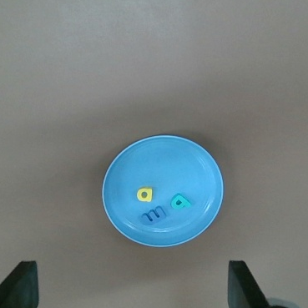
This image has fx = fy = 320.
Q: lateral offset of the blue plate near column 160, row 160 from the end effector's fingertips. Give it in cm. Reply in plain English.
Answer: Best guess: 2.0 centimetres right.
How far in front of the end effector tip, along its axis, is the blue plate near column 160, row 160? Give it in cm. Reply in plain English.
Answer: I'd say 37.0 centimetres.
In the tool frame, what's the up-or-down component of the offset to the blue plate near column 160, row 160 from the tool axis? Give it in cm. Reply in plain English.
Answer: Just 0.5 centimetres up.
